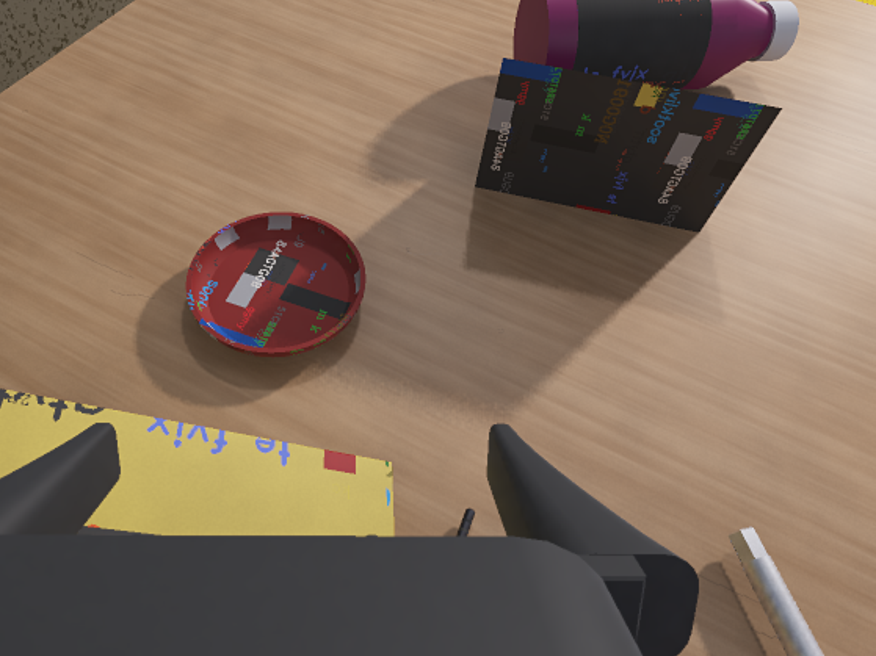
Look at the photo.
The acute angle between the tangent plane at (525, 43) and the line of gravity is 0 degrees.
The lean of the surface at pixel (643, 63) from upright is 6 degrees.
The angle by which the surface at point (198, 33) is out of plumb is 90 degrees.
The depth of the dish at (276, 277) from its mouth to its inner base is 0.9 centimetres.
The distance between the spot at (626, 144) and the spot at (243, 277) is 17.6 centimetres.
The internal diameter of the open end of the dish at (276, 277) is 7.0 centimetres.
